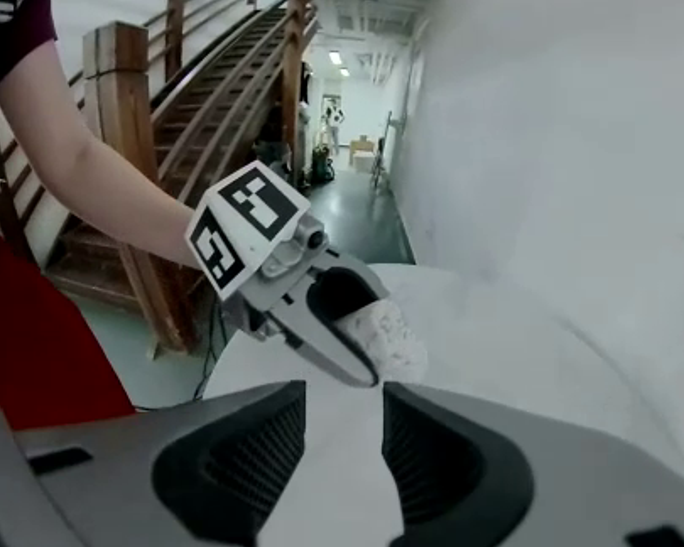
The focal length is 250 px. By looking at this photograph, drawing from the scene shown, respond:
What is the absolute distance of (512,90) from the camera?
2.160ft

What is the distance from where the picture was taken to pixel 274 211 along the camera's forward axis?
0.184 meters

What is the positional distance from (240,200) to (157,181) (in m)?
0.852

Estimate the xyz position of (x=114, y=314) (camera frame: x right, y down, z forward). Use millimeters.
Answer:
(-1250, 253, 1130)

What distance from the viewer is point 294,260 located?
0.197 m

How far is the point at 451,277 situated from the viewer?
0.450 meters

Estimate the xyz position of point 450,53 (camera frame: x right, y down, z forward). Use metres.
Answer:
(0.724, -1.440, 1.260)

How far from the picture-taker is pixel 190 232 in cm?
17.9

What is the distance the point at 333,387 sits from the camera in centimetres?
26.3

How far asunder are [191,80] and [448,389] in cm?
135.3

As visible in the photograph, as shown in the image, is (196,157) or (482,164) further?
(196,157)

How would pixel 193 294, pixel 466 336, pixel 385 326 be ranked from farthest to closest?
pixel 193 294 → pixel 466 336 → pixel 385 326

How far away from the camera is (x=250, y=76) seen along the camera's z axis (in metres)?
1.414

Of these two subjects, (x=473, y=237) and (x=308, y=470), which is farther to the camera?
(x=473, y=237)

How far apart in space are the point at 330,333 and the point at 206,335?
3.971 ft

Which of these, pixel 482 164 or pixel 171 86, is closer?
pixel 482 164

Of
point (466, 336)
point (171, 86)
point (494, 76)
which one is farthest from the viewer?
point (171, 86)

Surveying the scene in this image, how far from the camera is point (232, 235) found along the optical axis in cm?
15.2

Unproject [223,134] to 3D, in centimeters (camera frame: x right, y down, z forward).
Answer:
(-69.4, -80.4, 128.1)

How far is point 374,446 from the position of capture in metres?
0.216

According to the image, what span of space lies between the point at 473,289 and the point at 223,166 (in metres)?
1.572

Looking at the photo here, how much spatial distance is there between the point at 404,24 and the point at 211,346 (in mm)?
4143

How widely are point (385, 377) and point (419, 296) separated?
0.237 meters
